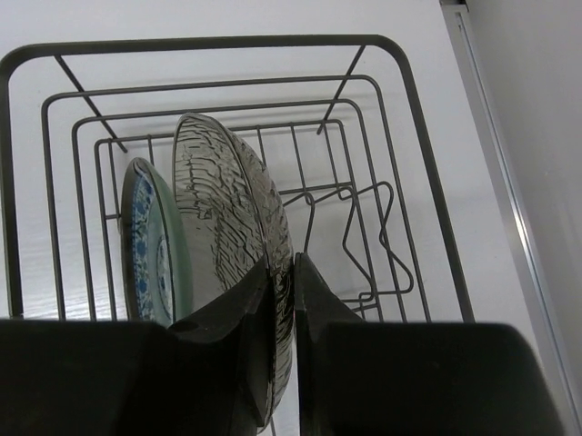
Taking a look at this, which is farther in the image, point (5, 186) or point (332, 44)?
point (332, 44)

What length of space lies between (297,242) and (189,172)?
15.1 cm

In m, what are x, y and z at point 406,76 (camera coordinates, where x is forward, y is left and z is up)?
(0.246, -0.075, 0.096)

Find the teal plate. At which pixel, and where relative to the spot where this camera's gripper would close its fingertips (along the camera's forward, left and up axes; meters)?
(149, 245), offset (0.109, 0.102, -0.003)

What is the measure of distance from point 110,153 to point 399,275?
28.0 cm

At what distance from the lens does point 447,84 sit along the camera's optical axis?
0.392 metres

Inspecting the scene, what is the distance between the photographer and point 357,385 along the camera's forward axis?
30mm

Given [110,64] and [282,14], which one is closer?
[110,64]

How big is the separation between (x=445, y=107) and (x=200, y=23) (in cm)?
26.6

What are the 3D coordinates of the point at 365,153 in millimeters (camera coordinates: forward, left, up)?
(353, -65, 61)

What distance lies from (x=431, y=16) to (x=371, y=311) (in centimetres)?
33.6

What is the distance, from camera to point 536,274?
1.271 ft

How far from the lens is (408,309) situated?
333 millimetres

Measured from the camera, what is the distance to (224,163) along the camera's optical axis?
0.534 feet

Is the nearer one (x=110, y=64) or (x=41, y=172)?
(x=41, y=172)

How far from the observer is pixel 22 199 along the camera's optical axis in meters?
0.280

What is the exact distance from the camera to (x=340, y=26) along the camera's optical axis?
0.375m

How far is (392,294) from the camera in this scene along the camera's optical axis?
332 mm

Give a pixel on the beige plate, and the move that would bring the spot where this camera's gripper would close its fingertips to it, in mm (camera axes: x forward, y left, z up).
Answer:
(222, 194), offset (24, 31, 29)
